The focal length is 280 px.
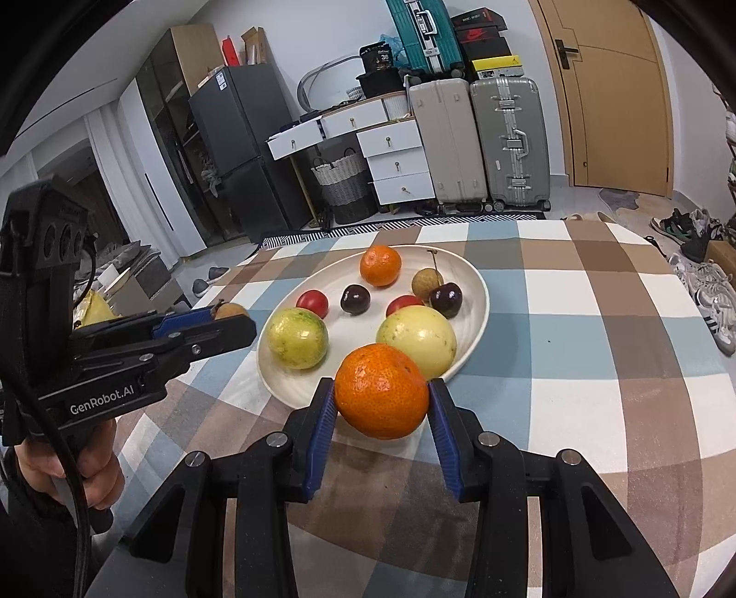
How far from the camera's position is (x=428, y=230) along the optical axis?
0.363m

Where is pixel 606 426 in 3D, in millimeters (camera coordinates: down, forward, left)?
(64, 120, -135)

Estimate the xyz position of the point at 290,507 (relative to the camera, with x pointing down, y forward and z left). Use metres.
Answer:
(0.118, 0.142, 0.057)

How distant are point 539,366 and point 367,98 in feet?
5.468

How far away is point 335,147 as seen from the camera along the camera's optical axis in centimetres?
183.1

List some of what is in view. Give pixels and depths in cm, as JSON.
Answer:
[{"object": "orange", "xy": [382, 398], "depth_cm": 10.0}]

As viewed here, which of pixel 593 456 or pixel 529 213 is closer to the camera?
pixel 593 456

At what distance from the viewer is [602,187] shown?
1.340 m

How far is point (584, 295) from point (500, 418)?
0.141m

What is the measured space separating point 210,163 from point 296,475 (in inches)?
104.00

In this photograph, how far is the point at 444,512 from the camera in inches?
4.77

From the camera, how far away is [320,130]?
132.7 centimetres

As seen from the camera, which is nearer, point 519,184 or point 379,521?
point 379,521

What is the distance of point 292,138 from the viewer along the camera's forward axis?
1.391 m

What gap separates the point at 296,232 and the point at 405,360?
203.7 centimetres

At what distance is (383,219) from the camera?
1658 millimetres

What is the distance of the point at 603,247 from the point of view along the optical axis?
0.238 meters

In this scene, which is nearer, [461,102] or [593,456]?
[593,456]
